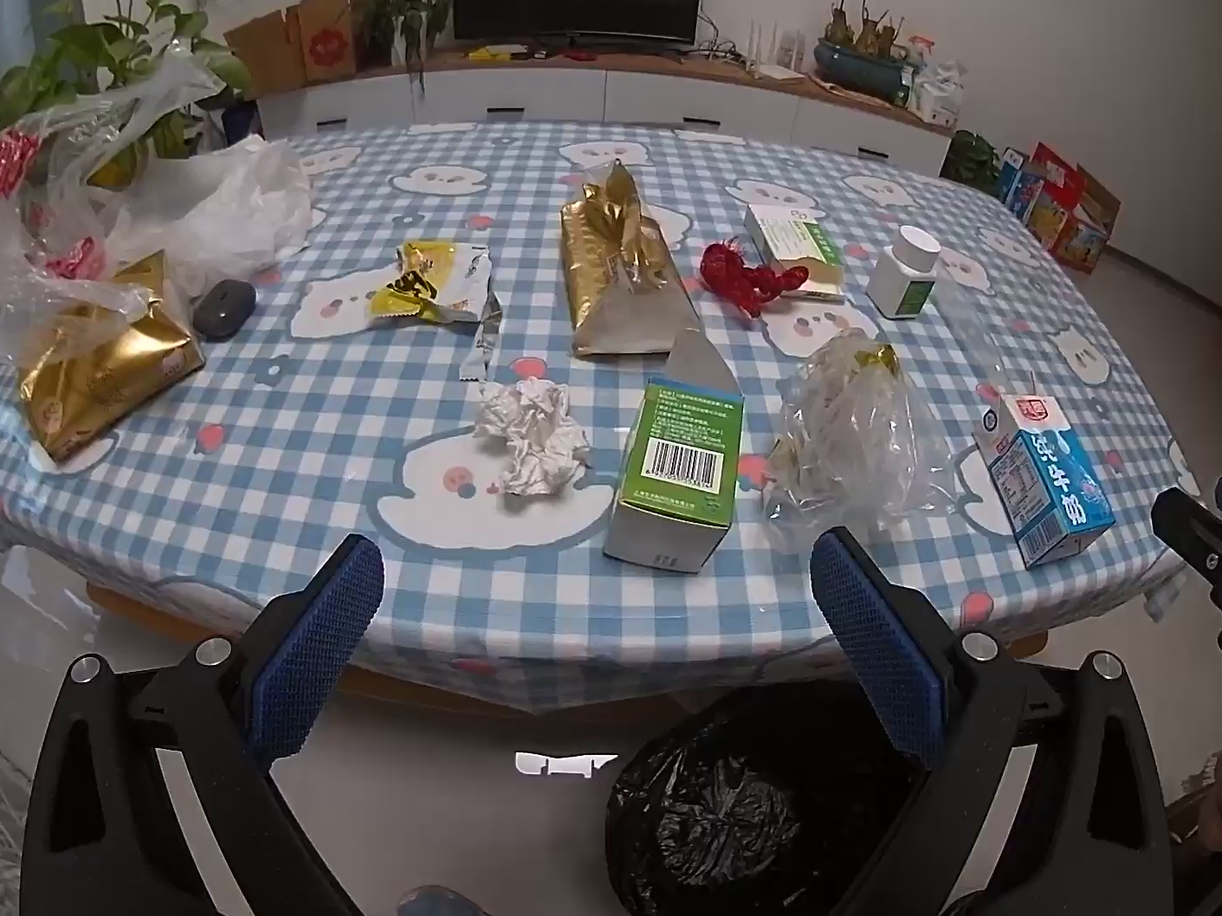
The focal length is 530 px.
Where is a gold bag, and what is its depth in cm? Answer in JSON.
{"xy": [630, 304], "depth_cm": 29.3}
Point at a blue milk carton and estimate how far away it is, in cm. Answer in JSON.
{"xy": [1049, 488], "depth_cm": 22.2}
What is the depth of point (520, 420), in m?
0.26
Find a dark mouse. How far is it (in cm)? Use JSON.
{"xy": [231, 300], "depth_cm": 32.8}
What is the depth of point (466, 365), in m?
0.31
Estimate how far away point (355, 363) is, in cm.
31.8
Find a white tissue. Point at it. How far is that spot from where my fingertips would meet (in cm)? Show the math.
Where the fingertips would meet: at (593, 533), depth ≈ 13.1 cm
White tissue: at (529, 414), depth ≈ 25.9 cm
Forward = object depth - fingertip depth = 25.9 - 13.1 = 12.8 cm
Right of the fingertips ≈ -3.1 cm
Down from the fingertips ≈ -2.5 cm
Total distance = √(forward² + right² + down²) = √(12.8² + (-3.1)² + (-2.5)²) = 13.4 cm
